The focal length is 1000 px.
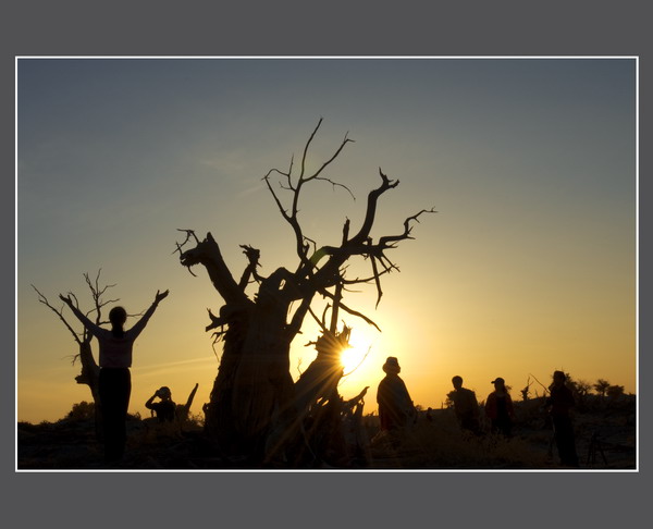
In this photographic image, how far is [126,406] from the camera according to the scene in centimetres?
1260

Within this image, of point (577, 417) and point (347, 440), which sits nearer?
point (347, 440)

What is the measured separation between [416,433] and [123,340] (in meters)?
6.33

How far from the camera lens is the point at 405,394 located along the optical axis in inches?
696

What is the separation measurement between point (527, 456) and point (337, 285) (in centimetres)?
417

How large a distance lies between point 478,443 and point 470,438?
0.85ft

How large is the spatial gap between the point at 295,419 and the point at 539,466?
388cm

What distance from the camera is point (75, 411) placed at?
2992 centimetres

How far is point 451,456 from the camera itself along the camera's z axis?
16.1 meters

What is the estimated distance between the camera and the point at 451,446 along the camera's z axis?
639 inches

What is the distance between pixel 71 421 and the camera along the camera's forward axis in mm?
23562

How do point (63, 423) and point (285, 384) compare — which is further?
point (63, 423)

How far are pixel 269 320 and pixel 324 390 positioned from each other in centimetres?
146

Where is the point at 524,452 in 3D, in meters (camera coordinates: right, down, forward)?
(3.22, 3.06, 16.25)

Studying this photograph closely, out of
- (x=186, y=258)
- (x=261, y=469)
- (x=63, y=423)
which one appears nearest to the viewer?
(x=261, y=469)

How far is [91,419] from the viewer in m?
24.2

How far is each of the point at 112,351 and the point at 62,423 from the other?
1166cm

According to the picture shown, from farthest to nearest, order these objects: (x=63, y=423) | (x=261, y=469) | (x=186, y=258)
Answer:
(x=63, y=423)
(x=186, y=258)
(x=261, y=469)

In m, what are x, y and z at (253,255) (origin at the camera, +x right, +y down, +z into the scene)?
(-1.25, -0.16, 16.91)

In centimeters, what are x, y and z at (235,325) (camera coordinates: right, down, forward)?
(-150, 101, 1641)

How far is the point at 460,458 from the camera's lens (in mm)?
16109

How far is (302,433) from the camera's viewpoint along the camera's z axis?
1505 centimetres

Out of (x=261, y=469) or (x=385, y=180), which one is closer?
(x=261, y=469)
